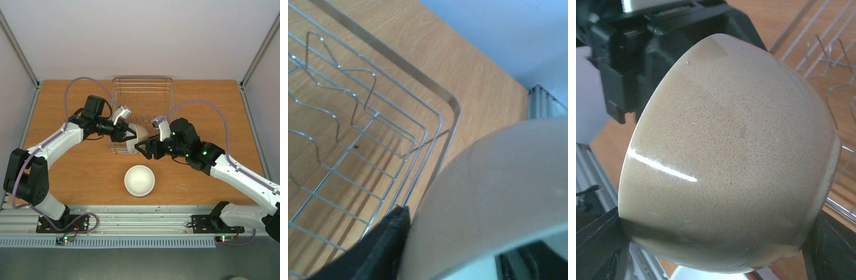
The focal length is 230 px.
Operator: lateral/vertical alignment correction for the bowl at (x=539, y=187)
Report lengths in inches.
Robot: 0.9 to the right, 1.4 up
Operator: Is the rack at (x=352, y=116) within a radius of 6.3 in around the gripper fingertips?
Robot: Nope
